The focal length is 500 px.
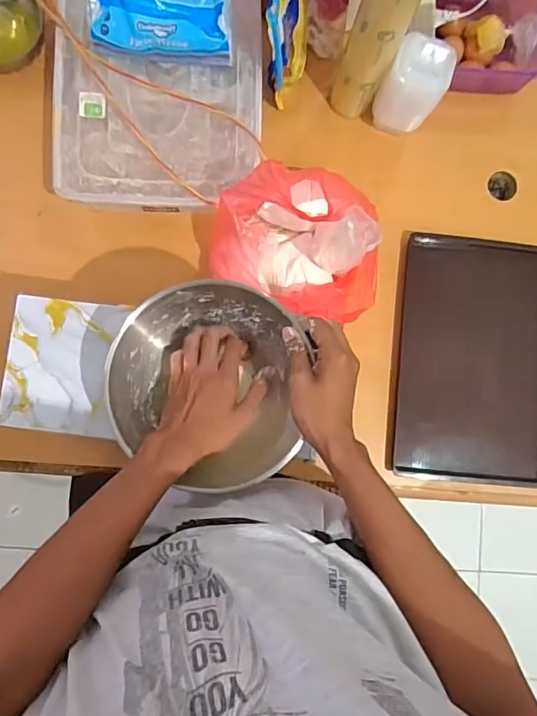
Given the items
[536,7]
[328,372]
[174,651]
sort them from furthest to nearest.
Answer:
[536,7] → [328,372] → [174,651]

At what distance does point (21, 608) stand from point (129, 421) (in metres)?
0.215

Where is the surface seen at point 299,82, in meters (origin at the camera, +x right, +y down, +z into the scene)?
(0.048, -0.433, 0.787)

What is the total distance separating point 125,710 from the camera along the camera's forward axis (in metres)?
0.265

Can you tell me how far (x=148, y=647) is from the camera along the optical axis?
1.014 feet

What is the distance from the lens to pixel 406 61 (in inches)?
26.27

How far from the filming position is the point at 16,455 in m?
0.742

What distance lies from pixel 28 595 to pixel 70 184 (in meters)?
0.532

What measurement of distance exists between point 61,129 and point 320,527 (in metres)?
0.618

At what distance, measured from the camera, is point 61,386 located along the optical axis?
0.589 meters

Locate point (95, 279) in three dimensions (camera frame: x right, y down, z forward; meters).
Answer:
(-0.251, -0.114, 0.725)

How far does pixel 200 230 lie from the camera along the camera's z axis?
742 millimetres

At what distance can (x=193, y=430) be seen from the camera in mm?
510

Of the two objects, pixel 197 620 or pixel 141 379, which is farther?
pixel 141 379

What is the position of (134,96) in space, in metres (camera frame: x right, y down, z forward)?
(-0.190, -0.372, 0.712)

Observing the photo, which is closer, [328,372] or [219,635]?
[219,635]

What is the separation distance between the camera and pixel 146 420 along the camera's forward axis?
1.867ft

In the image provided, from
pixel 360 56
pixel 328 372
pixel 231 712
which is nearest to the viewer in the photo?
pixel 231 712

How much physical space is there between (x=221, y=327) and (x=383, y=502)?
0.258m

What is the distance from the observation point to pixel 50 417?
0.588 metres

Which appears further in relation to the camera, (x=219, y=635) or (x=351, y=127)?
(x=351, y=127)

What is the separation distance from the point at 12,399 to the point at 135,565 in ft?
0.917

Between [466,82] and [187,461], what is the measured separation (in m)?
0.746
